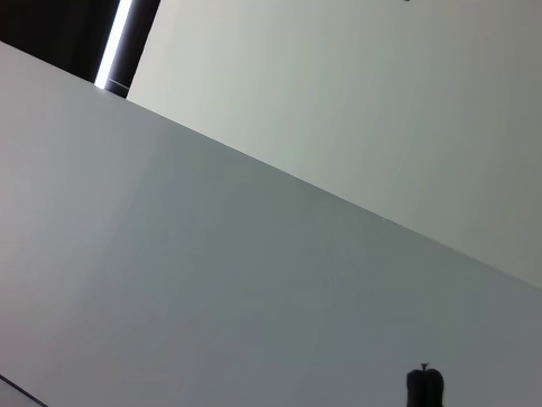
1. Between point column 195, row 146 and point column 369, row 10, which is at greater depth?
point column 369, row 10
2. Between point column 302, row 207 and point column 193, row 28, which is at greater depth?
point column 193, row 28
3. Between point column 278, row 25 and point column 254, row 206, which is at greater depth?
point column 278, row 25
